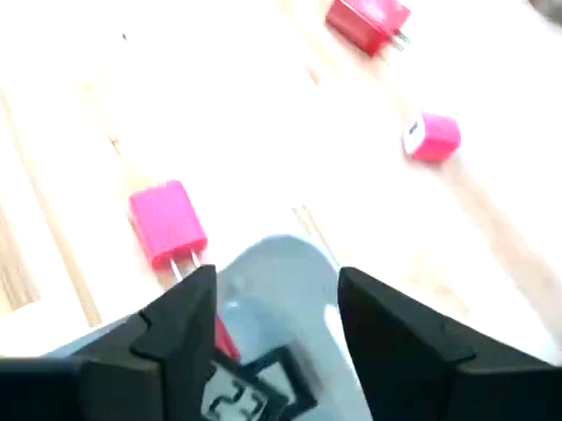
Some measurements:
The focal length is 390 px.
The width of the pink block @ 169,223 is 0.034 metres.
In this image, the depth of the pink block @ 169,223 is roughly 0.210 metres.
